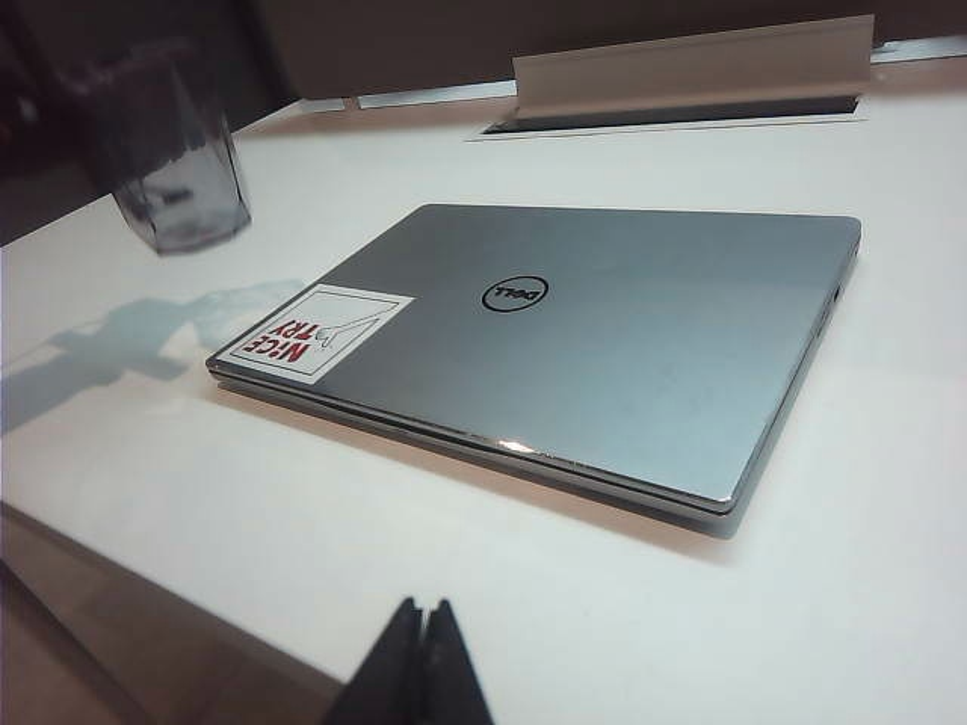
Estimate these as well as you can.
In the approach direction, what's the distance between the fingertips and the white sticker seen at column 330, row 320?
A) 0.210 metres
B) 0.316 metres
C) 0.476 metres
B) 0.316 metres

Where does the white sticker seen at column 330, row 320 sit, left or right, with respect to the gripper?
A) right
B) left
B) left

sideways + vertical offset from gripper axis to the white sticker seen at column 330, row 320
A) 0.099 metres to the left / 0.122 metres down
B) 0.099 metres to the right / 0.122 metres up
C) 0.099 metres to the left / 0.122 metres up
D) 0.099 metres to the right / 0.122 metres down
A) 0.099 metres to the left / 0.122 metres down

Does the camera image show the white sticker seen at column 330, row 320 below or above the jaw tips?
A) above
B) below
A) above

